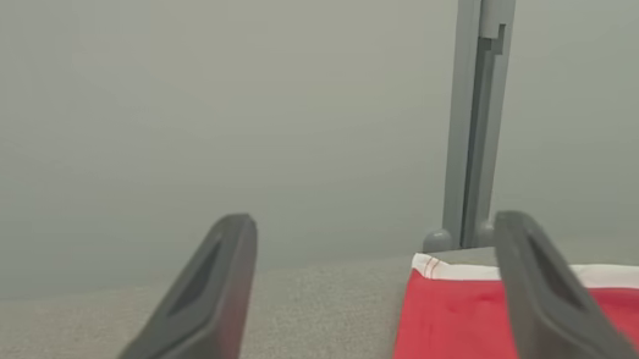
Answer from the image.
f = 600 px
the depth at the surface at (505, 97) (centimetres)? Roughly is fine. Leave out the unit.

73

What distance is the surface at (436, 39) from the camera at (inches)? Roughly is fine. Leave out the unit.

27

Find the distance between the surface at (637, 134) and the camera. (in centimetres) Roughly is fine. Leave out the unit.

77

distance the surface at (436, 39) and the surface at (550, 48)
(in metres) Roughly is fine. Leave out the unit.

0.15

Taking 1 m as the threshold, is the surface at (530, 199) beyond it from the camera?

No.

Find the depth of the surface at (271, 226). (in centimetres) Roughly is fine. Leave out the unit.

72

